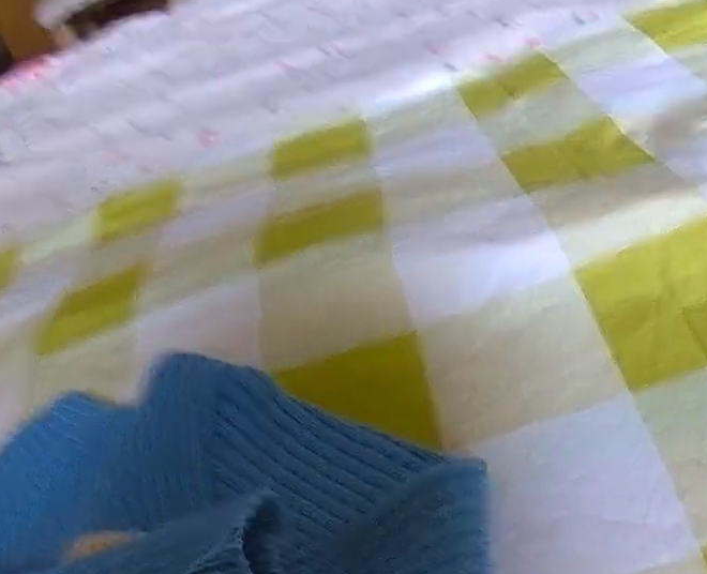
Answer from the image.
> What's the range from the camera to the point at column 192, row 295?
Relative to the camera, the point at column 192, row 295 sits at a depth of 32.7 centimeters.
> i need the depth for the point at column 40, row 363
Relative to the camera, the point at column 40, row 363 sits at a depth of 33.0 centimeters.
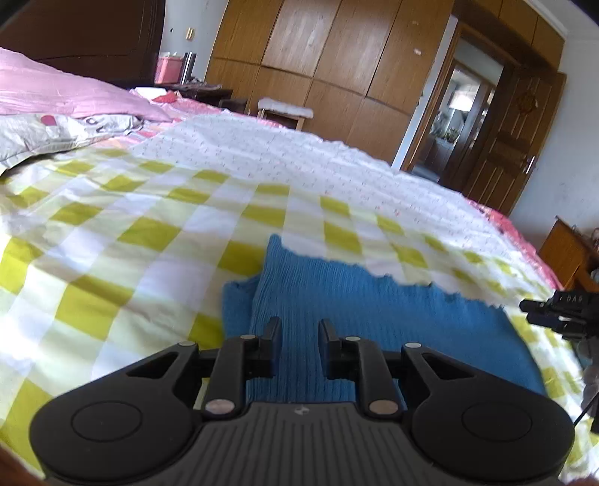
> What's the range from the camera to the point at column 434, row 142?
Relative to the camera, the point at column 434, row 142 sits at a depth of 505.6 centimeters.
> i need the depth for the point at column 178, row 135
Relative to the camera, the point at column 178, row 135 sits at a depth of 62.2 centimeters.
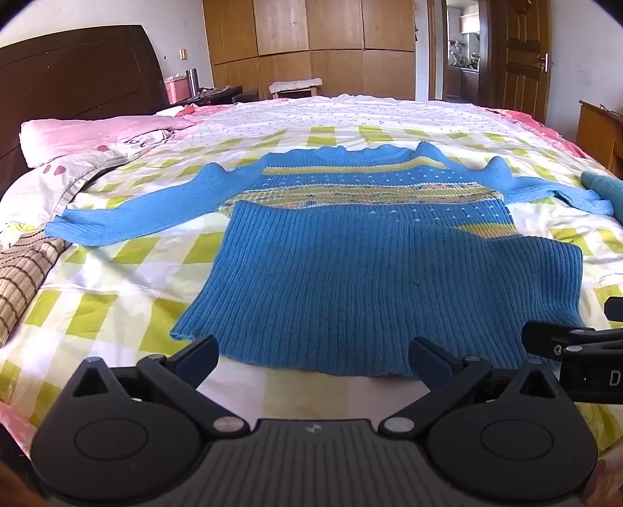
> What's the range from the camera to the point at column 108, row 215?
Relative to the camera, the point at column 108, row 215 sits at a depth of 36.3 centimeters.
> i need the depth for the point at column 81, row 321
Relative to the camera, the point at column 81, row 321 sits at a depth of 22.1 centimeters.
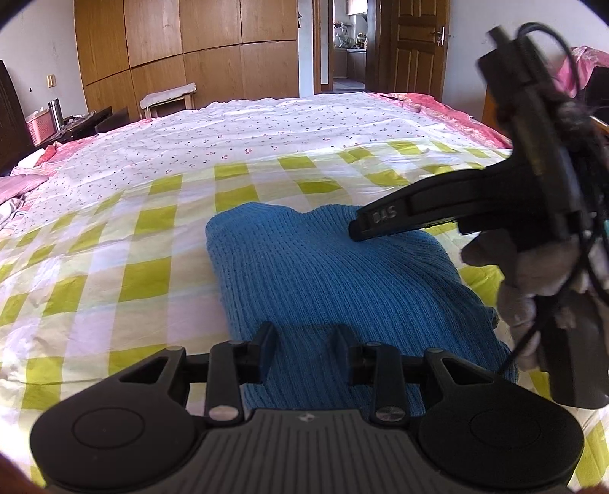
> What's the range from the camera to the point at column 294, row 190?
Relative to the camera, the point at column 294, row 190 sits at a depth of 36.2 centimeters.
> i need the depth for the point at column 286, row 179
Relative to the camera, the point at column 286, row 179 sits at a depth of 39.9 centimeters.
